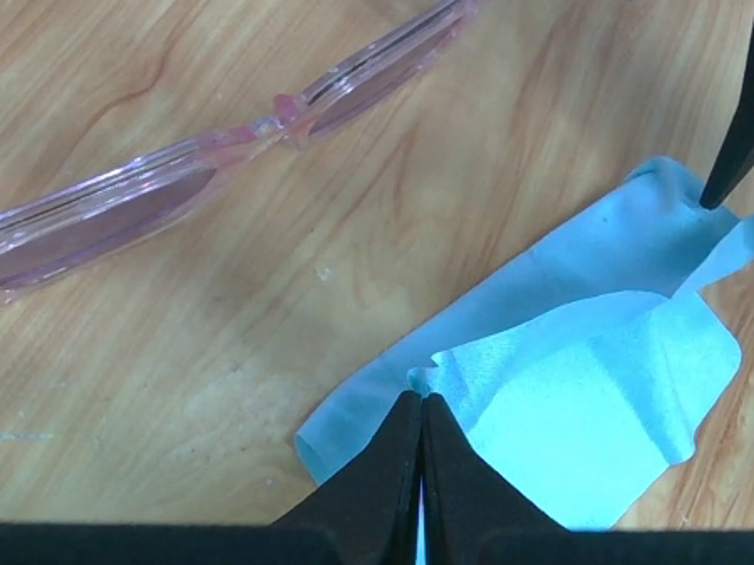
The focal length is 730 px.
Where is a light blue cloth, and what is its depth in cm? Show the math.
Position in the image: (578, 354)
Opposite edges: (491, 277), (644, 489)
Apparent span = sqrt((644 - 491)**2 + (489 - 277)**2) = 261 px
Actual span ~ 7.3 cm
Distance from the camera = focal length * actual span / apparent span = 730 * 7.3 / 261 = 20.4 cm
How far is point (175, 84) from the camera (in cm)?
17.9
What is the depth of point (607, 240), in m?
0.207
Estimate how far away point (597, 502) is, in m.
0.195
